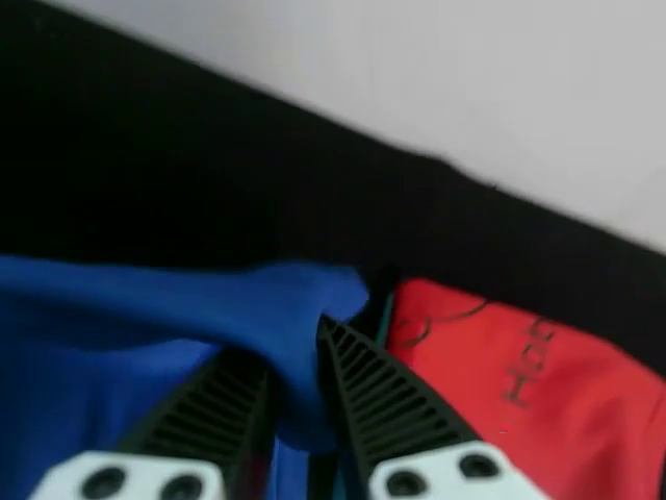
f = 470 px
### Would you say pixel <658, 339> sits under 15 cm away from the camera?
no

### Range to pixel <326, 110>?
34.0 cm

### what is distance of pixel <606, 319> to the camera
33.2 cm

